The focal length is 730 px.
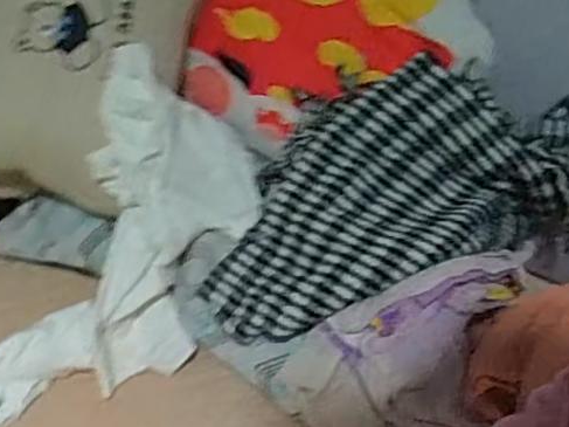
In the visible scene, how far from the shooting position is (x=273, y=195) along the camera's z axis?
2.521 feet

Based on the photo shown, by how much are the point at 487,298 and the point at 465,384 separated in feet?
0.292

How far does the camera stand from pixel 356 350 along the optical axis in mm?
652

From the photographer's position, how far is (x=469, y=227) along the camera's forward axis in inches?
26.78

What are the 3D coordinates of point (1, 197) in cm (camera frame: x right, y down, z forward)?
(-34.8, -2.0, 90.8)

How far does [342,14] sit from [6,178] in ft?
1.373

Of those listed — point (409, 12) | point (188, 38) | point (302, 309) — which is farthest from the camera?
point (188, 38)

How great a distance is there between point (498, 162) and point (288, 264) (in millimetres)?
222

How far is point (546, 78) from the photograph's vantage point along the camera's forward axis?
0.716 meters

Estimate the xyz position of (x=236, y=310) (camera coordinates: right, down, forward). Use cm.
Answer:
(-4.7, 9.6, 72.4)

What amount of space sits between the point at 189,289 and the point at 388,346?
0.233 m

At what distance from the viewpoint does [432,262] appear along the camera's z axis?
0.663 m

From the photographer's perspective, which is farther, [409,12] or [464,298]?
[409,12]

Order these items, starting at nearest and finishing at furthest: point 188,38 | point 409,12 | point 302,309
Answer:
point 302,309, point 409,12, point 188,38

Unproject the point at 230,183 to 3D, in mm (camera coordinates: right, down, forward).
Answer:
(-57, -32, 785)

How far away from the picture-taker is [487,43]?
0.706m

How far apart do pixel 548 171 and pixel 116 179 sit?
430 millimetres

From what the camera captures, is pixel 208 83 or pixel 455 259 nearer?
pixel 455 259

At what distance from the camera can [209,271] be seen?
78.3cm

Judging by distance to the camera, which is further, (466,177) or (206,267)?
(206,267)

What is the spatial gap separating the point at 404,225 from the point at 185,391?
28.3 cm

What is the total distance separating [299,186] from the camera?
2.462 feet

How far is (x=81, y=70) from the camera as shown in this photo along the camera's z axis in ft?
2.607
